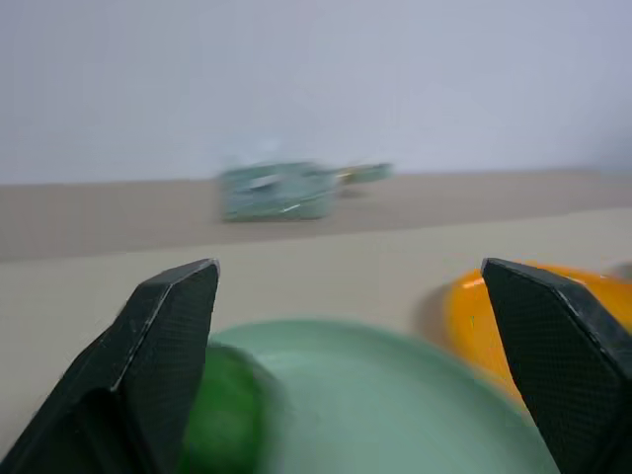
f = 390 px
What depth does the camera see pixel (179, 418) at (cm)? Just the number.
7.2
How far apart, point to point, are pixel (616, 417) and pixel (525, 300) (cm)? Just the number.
2.7
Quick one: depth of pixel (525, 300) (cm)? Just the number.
8.0
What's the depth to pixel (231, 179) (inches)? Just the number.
18.2
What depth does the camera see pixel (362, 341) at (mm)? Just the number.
214
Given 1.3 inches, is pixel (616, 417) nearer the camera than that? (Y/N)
N
